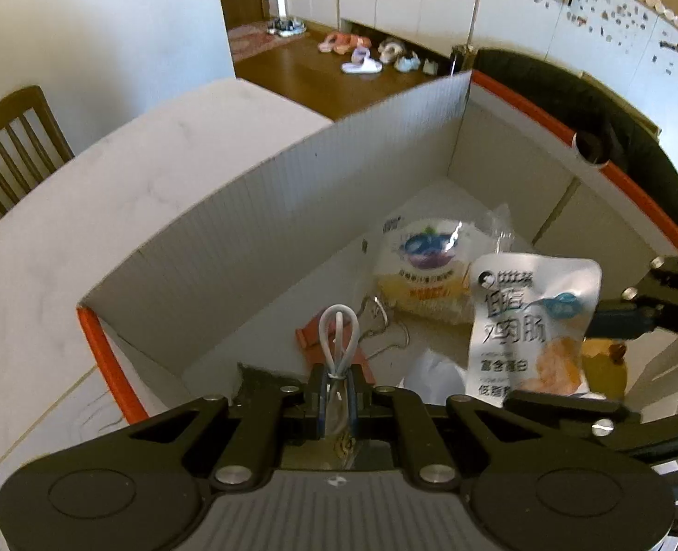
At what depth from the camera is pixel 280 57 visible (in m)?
1.96

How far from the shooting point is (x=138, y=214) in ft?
0.91

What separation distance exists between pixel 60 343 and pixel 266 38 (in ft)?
8.78

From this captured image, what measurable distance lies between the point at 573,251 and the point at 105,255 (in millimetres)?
388

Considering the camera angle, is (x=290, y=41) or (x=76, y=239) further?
(x=290, y=41)

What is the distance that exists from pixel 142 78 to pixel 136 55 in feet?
0.29

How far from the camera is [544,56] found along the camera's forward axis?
1.17m

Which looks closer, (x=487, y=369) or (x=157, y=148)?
(x=487, y=369)

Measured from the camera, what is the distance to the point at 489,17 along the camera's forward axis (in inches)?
48.61

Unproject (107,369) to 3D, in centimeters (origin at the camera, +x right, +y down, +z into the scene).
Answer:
(-8.5, 3.4, 10.3)

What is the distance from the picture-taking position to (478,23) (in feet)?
4.28

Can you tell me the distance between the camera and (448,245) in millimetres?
185

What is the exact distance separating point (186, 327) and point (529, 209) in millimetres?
253

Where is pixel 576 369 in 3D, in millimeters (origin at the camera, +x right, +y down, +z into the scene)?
(114, 44, 133)

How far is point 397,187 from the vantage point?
244mm

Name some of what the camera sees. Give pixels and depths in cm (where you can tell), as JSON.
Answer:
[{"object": "blueberry snack bag", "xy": [426, 263], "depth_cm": 18.6}, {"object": "pouch", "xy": [526, 328], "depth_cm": 14.6}, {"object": "white table", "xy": [122, 184], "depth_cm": 29.9}, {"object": "wooden floor", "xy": [316, 74], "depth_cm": 181.3}, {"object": "coiled white cable", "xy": [338, 340]}]

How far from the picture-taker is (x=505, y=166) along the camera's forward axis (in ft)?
0.77

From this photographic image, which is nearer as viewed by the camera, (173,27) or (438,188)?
(438,188)
